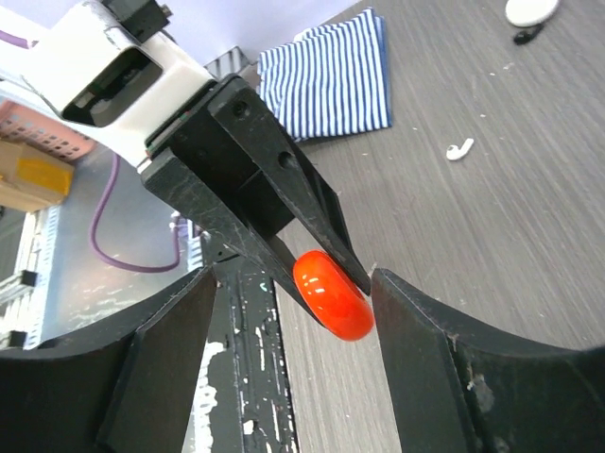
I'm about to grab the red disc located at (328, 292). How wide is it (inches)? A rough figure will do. around 1 in
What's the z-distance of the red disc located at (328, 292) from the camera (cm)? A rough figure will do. around 16 cm
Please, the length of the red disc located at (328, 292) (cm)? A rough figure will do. around 5 cm
